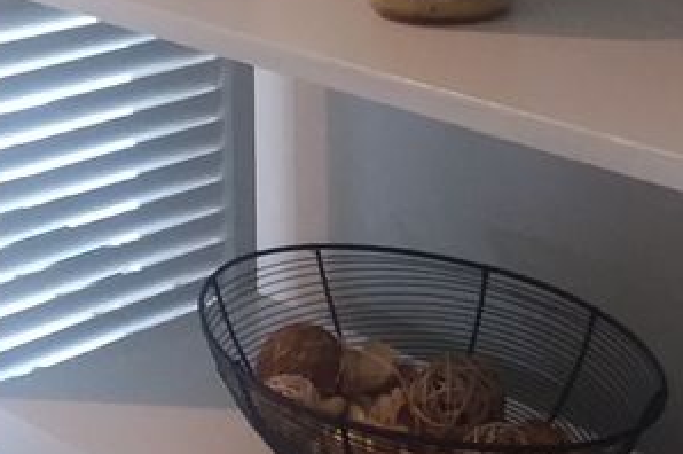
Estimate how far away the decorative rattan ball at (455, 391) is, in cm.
121.4
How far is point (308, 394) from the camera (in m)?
1.229
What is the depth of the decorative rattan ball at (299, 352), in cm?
126.9
